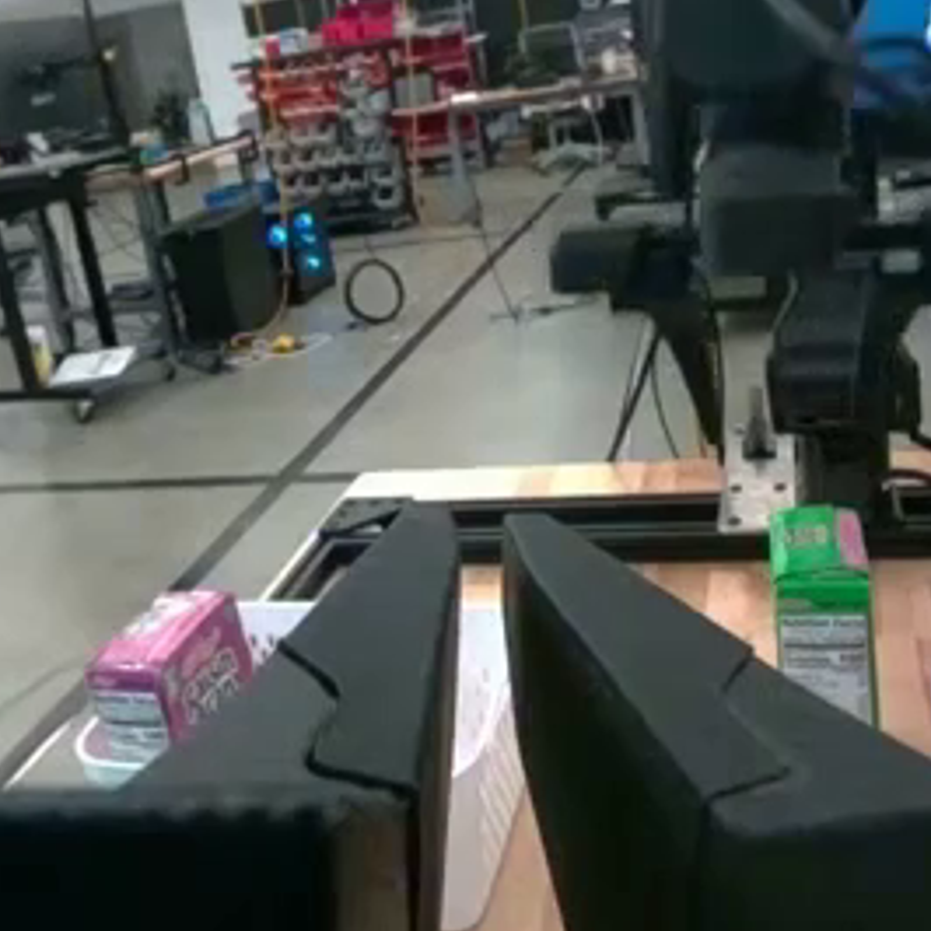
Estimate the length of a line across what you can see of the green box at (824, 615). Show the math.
Actual size ≈ 3.6 cm
Edge pixels: (774, 619), (868, 612)
Apparent size = √((868 - 774)² + (619 - 612)²) = 94 px
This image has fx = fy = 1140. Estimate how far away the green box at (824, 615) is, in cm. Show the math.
Distance = focal length · actual size / apparent size = 1140 · 3.6 / 94 = 43.7 cm
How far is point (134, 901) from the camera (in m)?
0.036
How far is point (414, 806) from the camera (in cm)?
6.4
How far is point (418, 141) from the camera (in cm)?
489.0
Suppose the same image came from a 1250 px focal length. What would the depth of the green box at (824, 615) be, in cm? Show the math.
Distance = focal length · actual size / apparent size = 1250 · 3.6 / 94 = 47.9 cm
